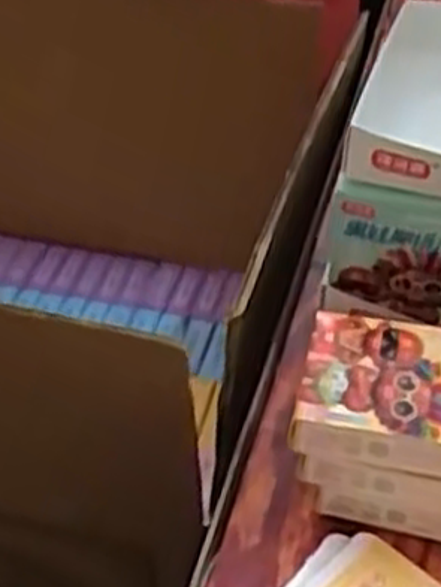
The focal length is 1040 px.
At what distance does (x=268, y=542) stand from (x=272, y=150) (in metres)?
0.43

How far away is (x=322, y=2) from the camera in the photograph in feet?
2.46

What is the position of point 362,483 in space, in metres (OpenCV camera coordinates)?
(0.059, 0.079, 0.445)

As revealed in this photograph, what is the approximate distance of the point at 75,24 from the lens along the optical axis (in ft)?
2.72

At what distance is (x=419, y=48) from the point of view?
0.60m

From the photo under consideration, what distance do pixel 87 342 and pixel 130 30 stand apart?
371 millimetres

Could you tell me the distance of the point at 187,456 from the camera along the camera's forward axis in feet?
1.84

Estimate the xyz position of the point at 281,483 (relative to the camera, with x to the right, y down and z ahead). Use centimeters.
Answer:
(2.8, 8.7, 48.7)

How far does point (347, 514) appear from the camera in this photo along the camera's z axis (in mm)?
463

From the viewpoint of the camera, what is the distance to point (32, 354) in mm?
539

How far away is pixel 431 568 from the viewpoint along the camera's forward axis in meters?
0.46

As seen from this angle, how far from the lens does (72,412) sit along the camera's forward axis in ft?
1.84

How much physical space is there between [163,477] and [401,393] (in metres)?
0.19

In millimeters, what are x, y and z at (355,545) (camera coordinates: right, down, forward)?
(56, 107, 451)

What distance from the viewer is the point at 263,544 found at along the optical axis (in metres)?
0.46
